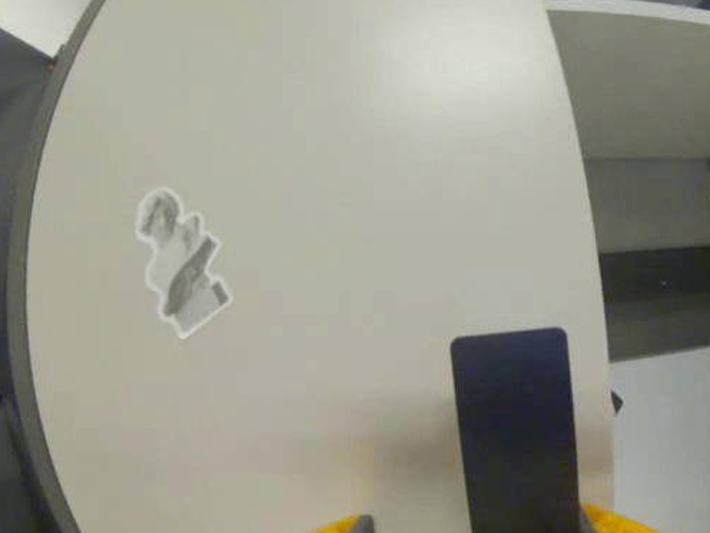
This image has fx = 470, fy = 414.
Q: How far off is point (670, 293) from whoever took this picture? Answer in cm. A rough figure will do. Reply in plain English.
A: Point (670, 293) appears at a camera distance of 41 centimetres.
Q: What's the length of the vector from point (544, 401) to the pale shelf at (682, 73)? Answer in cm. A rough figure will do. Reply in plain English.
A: A string stretched from point (544, 401) to the pale shelf at (682, 73) would measure 30 centimetres.
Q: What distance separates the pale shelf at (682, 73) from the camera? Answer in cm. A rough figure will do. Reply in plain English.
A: The pale shelf at (682, 73) appears at a camera distance of 24 centimetres.
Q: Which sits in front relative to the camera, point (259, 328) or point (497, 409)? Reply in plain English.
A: Of point (259, 328) and point (497, 409), the shallower in depth is point (497, 409).
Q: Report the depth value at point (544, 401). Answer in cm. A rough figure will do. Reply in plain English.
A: The camera is separated from point (544, 401) by 10 centimetres.
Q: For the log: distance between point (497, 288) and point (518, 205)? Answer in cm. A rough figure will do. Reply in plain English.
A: The straight-line distance between point (497, 288) and point (518, 205) is 3 centimetres.
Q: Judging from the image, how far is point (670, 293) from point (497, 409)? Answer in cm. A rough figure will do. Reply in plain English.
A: The Euclidean distance from point (670, 293) to point (497, 409) measures 44 centimetres.
